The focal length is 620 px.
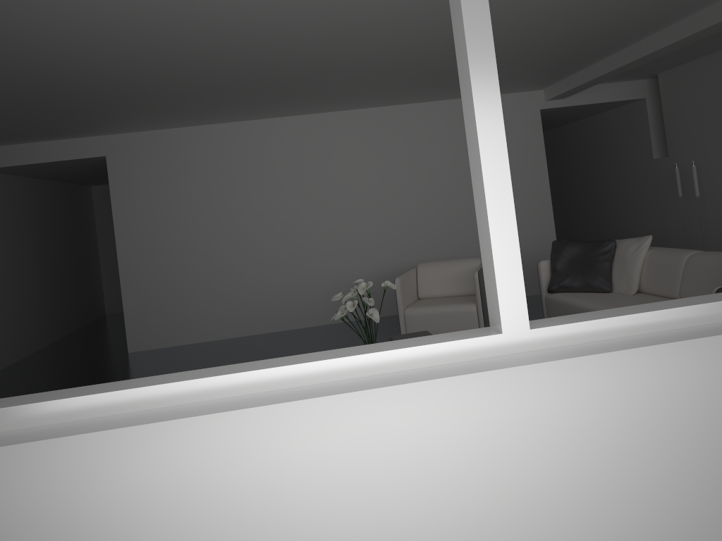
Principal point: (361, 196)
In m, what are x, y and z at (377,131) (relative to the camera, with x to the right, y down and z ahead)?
(0.20, -0.78, 7.46)

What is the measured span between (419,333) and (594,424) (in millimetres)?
2701

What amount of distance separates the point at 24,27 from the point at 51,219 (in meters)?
6.33

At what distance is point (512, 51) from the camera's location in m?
5.35

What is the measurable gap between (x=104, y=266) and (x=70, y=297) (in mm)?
1639

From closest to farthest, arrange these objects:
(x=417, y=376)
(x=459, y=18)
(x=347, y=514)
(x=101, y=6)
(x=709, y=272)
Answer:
1. (x=417, y=376)
2. (x=459, y=18)
3. (x=347, y=514)
4. (x=101, y=6)
5. (x=709, y=272)

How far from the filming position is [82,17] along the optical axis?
10.8ft

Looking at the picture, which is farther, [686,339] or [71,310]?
[71,310]

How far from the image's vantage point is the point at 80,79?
4523 mm

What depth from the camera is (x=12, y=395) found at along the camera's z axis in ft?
18.6

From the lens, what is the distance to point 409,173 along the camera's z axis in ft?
24.6

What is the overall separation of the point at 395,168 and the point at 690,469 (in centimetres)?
556

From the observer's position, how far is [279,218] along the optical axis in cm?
730

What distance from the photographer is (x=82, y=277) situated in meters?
9.91

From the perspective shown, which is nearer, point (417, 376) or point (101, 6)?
point (417, 376)

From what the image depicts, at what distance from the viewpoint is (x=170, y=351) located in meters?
6.83

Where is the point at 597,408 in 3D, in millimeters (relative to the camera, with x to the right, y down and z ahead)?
(790, 711, 2073)

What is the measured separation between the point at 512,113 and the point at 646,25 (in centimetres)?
273

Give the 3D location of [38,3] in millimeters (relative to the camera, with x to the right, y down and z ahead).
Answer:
(-1567, -938, 3015)

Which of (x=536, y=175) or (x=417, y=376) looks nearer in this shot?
(x=417, y=376)

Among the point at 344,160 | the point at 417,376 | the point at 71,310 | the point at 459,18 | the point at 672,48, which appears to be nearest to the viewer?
the point at 417,376

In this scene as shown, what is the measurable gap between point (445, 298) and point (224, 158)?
122 inches

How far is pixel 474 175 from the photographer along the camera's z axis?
1.81m
